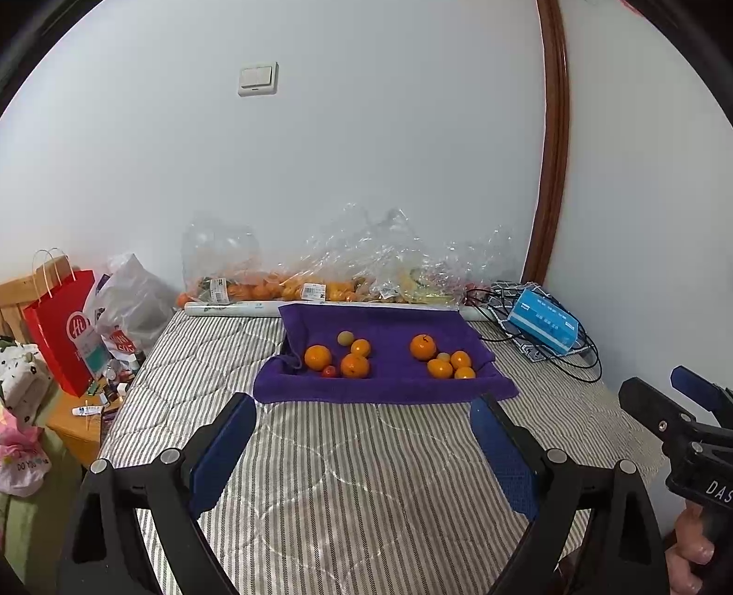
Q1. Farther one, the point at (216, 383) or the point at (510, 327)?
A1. the point at (510, 327)

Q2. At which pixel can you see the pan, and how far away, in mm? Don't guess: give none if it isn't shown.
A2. none

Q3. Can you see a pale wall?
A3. yes

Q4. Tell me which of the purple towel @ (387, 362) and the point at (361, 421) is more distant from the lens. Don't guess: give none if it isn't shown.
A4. the purple towel @ (387, 362)

